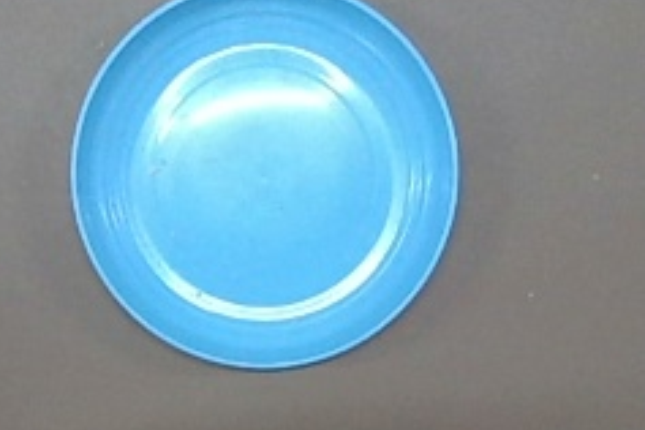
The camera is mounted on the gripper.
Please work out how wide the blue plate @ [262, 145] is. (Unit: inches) I'd estimate 7.8in.
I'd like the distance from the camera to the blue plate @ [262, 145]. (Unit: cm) It's roughly 55.6cm from the lens.
